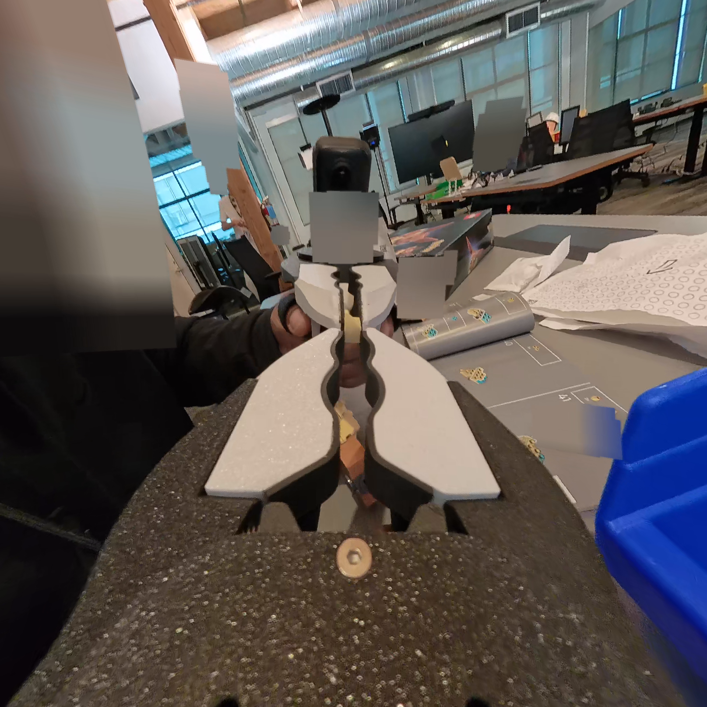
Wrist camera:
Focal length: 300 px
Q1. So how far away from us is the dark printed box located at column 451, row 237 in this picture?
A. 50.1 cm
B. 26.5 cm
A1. A. 50.1 cm

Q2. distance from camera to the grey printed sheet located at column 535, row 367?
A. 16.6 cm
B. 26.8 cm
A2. B. 26.8 cm

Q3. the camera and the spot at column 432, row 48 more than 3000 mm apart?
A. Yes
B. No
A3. A. Yes

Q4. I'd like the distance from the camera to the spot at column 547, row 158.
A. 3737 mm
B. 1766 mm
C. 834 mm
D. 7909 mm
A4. A. 3737 mm

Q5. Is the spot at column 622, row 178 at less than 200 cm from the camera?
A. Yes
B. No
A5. B. No

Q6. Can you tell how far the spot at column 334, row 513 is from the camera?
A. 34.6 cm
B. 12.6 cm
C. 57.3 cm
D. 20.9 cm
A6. D. 20.9 cm

